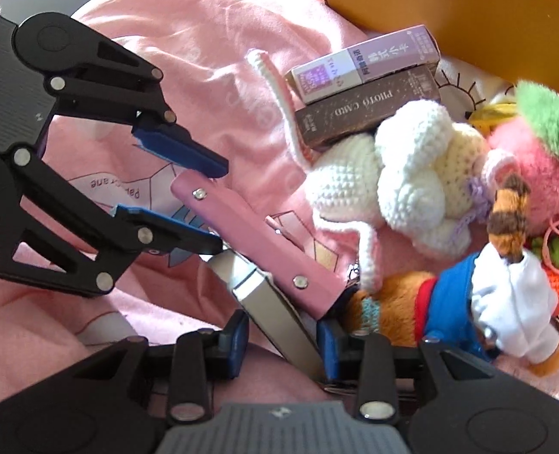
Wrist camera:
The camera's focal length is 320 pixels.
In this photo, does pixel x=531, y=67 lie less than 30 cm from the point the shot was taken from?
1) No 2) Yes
2)
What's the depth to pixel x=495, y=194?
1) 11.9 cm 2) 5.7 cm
1)
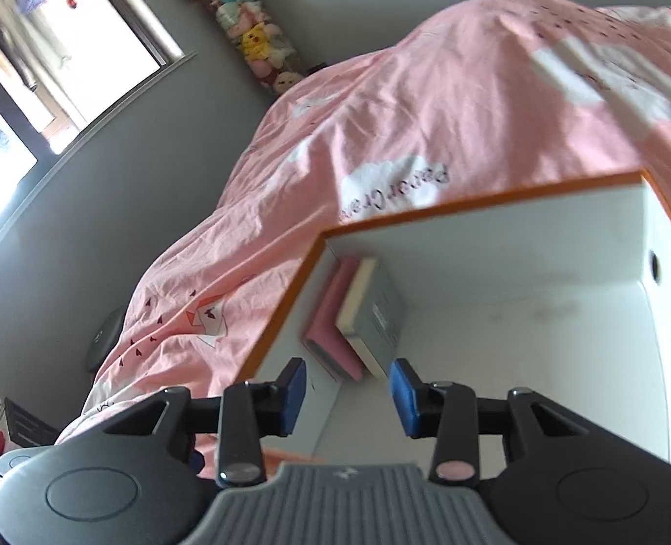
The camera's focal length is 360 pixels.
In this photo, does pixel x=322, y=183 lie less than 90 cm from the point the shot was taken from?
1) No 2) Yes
2)
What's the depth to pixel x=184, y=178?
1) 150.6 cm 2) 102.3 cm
1)
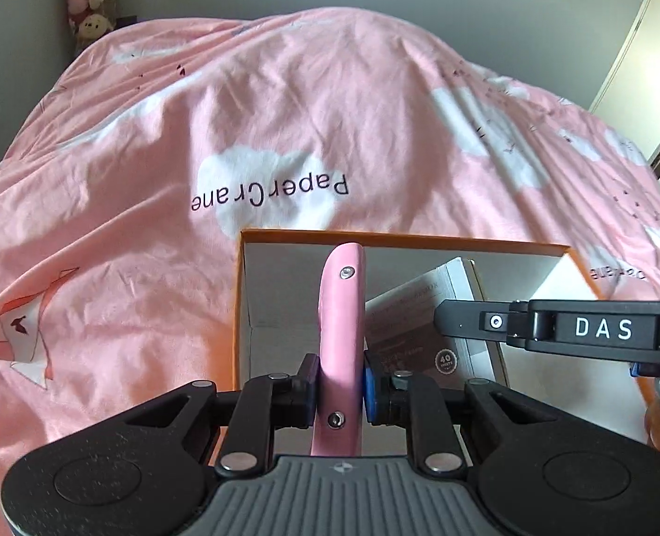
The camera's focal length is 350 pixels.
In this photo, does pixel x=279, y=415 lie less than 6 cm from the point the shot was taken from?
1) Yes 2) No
2)
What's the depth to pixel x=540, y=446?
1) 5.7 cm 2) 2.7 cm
1)
